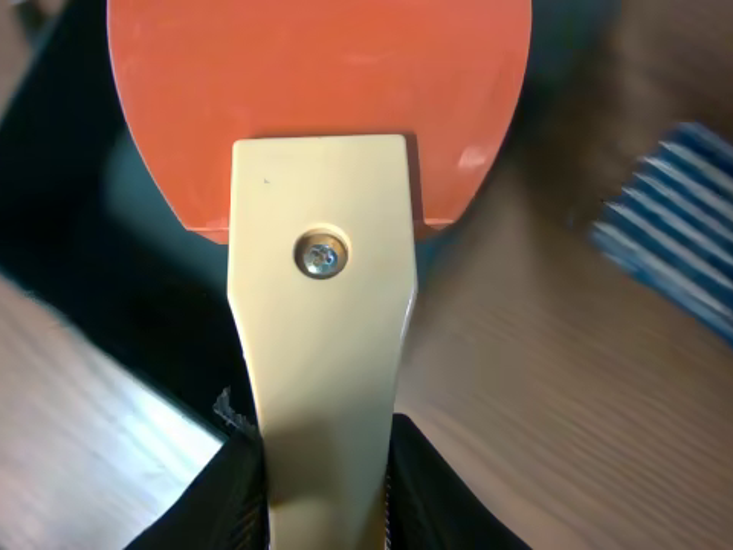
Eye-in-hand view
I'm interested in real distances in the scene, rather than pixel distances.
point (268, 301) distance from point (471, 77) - 4.7 centimeters
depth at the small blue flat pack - 26.3 centimeters
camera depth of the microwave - no microwave in view
